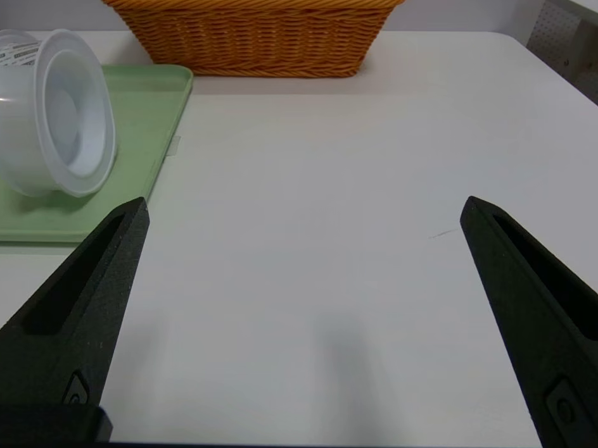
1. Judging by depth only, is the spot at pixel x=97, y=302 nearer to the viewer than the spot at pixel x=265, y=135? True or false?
true
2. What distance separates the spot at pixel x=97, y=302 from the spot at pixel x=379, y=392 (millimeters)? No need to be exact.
151 millimeters
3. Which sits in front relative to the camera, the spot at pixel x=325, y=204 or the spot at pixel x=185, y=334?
the spot at pixel x=185, y=334
